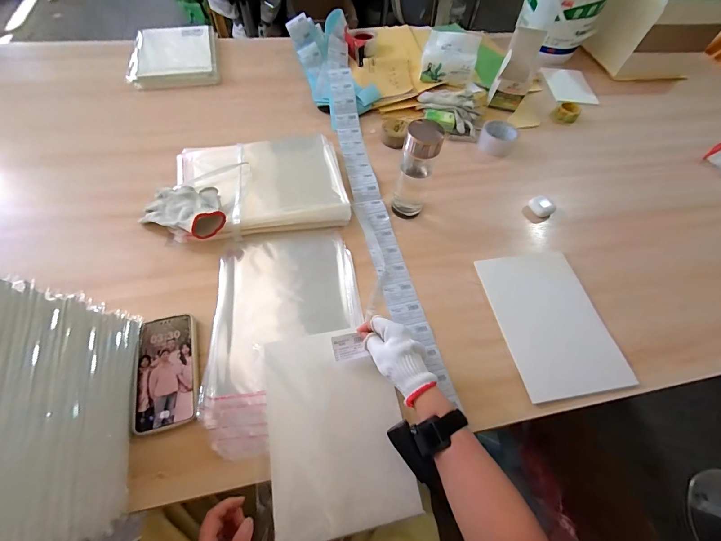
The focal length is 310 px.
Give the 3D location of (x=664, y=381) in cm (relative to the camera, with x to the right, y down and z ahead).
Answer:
(48.7, 17.8, 50.4)

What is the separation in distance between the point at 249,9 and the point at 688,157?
218.0cm

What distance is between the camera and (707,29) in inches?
37.02

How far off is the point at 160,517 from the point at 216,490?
0.143 meters

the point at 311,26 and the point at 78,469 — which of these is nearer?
the point at 78,469

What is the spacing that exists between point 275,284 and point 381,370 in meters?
0.258

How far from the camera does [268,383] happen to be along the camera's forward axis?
473 millimetres

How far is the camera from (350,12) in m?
1.999

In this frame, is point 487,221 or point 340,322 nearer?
point 340,322

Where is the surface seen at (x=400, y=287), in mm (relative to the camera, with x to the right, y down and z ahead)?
(73, 32, 577)

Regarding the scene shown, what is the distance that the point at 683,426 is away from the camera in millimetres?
1160

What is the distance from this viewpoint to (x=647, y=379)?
506mm

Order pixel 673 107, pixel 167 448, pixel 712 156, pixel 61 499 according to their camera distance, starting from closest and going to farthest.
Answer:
1. pixel 61 499
2. pixel 167 448
3. pixel 712 156
4. pixel 673 107

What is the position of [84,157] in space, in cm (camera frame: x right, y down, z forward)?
(-63.9, -26.1, 72.8)

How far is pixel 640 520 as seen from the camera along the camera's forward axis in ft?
2.410

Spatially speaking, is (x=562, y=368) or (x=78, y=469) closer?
(x=78, y=469)

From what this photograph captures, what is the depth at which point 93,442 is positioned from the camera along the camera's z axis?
1.184 ft

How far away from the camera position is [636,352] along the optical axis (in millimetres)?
533

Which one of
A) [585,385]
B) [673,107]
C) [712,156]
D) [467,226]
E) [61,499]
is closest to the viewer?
[61,499]

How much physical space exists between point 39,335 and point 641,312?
0.866m

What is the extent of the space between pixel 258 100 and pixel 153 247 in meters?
0.543

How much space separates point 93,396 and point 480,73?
124.0 cm

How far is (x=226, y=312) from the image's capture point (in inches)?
20.51
